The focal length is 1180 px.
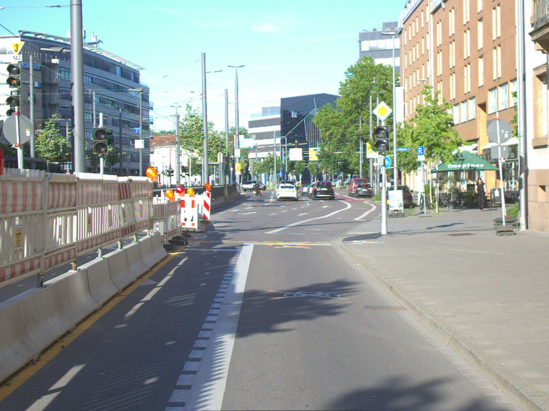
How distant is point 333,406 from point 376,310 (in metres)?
6.15

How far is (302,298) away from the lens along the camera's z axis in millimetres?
15666

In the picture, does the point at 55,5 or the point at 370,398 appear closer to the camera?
the point at 370,398

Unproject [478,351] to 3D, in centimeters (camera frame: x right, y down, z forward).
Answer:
(179, 128, 1031)

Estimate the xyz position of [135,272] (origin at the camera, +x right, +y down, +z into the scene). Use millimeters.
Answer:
(-2042, 979, 17305)

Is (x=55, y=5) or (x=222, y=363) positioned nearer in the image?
(x=222, y=363)

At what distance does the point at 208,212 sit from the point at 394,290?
19415 millimetres

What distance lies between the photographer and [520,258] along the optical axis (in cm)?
2070

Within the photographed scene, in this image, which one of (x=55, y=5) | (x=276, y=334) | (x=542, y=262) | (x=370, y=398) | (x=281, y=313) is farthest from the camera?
(x=55, y=5)

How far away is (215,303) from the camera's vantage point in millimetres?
14765

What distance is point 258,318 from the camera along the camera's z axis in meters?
13.3

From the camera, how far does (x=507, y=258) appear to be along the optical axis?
21.0 metres

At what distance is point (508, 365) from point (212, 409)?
2.75 m

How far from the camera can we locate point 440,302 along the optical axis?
14.3 m

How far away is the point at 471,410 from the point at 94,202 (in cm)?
706

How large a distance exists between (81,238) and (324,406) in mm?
5676

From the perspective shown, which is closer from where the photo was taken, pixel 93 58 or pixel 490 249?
pixel 490 249

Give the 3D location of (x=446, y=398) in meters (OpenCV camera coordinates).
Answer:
(1.24, 1.39, 8.51)

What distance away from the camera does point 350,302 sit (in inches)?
599

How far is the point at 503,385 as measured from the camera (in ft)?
30.1

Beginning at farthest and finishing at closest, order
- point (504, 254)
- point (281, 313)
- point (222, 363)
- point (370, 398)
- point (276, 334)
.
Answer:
point (504, 254), point (281, 313), point (276, 334), point (222, 363), point (370, 398)

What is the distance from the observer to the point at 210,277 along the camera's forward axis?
18848 millimetres

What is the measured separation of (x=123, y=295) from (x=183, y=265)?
5.66 metres
